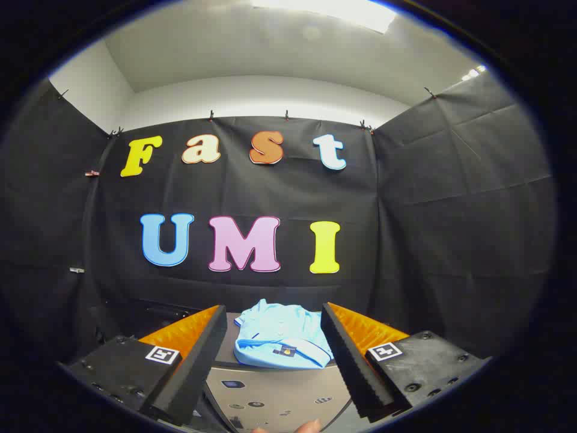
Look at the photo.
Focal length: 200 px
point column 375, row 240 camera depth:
102.8 cm.
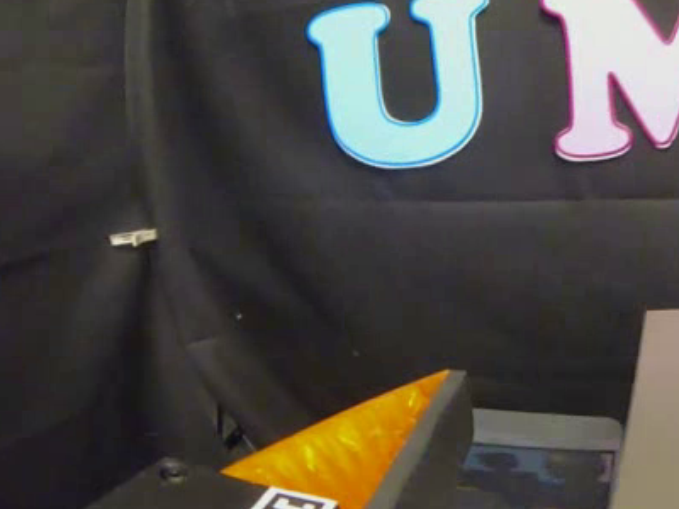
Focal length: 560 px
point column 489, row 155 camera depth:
82.6 cm.
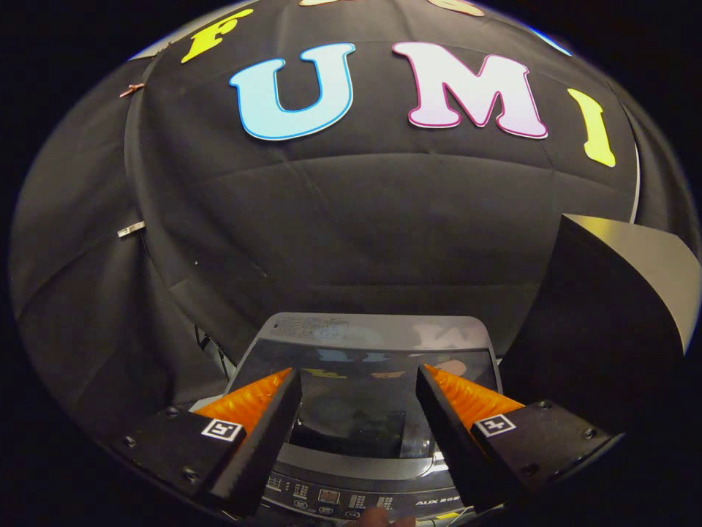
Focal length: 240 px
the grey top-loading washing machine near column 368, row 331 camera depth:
31.1 cm.
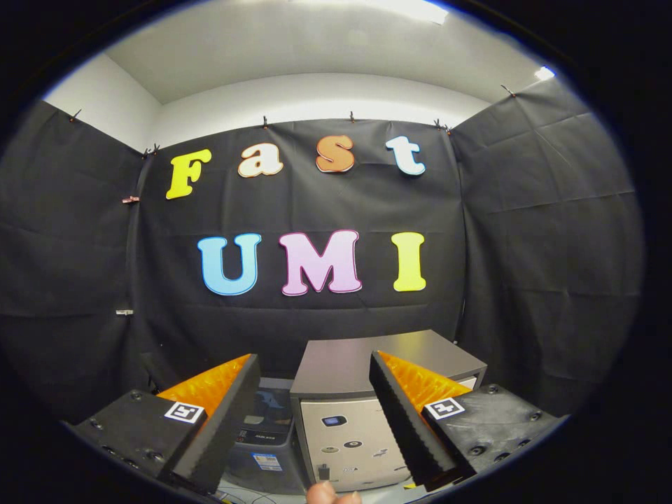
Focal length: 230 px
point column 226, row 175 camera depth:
104.4 cm.
